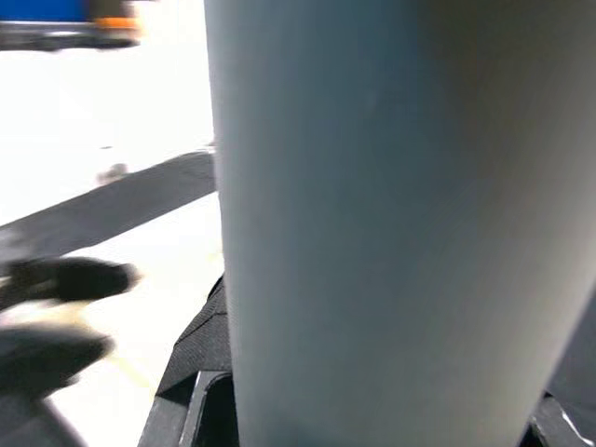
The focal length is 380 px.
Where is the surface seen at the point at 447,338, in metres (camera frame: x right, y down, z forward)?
(0.019, 0.015, 0.047)

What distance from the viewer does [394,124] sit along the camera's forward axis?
3.7cm

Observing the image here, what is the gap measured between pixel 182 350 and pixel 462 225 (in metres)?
0.053

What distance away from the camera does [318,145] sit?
0.129ft

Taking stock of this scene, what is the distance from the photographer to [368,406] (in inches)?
2.10

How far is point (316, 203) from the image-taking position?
0.042m

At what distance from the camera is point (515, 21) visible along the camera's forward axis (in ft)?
0.109

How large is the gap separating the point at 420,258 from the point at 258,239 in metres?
0.020

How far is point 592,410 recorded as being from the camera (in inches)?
10.10

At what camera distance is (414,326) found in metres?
0.046

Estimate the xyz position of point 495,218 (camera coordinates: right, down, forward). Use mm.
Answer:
(22, 0, 40)

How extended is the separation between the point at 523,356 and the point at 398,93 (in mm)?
41

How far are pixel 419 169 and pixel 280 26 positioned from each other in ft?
0.065

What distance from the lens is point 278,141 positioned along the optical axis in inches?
1.62

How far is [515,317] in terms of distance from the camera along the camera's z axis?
0.047 m

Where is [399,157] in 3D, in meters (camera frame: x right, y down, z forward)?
(0.010, -0.006, 0.038)

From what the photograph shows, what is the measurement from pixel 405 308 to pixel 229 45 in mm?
36
